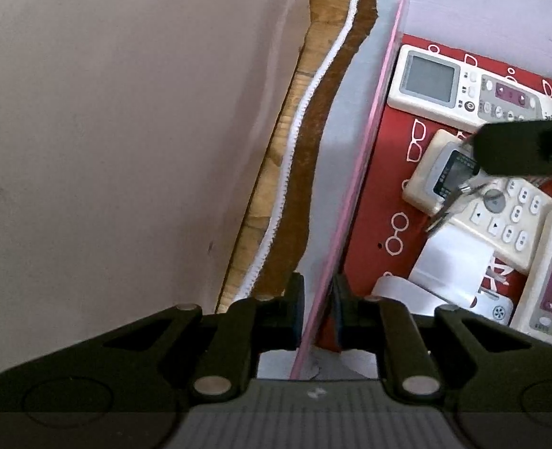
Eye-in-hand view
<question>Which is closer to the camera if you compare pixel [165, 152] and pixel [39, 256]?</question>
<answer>Pretty sure it's pixel [39, 256].</answer>
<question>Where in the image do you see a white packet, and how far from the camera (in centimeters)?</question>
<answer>[448, 263], 19.5 cm</answer>
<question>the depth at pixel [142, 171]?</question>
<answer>Around 13.4 cm.</answer>
